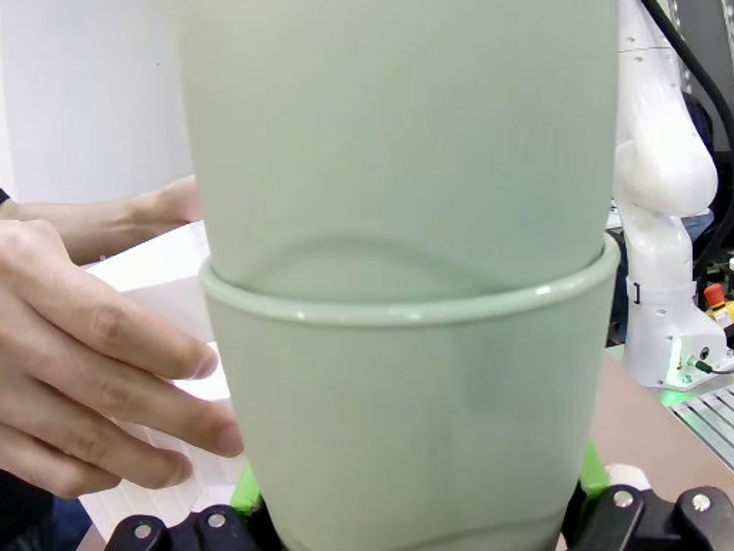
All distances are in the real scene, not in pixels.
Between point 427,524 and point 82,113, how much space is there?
2544 millimetres

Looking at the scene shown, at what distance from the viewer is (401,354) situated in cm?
6.8

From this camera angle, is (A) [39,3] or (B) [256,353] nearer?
(B) [256,353]

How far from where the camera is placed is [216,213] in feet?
0.248

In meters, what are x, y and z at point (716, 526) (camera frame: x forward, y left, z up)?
(0.075, -0.066, -0.048)

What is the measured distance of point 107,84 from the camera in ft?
7.773

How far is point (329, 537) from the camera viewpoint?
86 millimetres

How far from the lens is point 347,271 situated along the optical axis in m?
0.068

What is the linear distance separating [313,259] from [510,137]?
1.18 inches

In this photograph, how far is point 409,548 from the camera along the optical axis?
0.271ft

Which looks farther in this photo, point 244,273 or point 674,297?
point 674,297

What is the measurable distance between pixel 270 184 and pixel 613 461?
0.457m

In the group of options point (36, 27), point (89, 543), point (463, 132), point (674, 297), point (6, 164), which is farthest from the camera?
point (36, 27)

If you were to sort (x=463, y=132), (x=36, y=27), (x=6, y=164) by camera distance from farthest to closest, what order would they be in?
(x=36, y=27) → (x=6, y=164) → (x=463, y=132)

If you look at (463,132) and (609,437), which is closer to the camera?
(463,132)

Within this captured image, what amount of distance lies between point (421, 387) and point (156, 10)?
12.739 feet

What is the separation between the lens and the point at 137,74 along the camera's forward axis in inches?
108.85

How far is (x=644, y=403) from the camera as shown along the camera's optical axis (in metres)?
0.492

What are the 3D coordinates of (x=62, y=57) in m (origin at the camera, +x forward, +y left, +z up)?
(1.910, 1.381, 0.976)

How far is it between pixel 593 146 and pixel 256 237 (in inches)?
1.99

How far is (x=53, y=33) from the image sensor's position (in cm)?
183.8

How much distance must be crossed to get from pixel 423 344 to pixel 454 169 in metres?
0.023

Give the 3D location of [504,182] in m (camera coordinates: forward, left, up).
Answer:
(0.064, -0.018, 0.012)
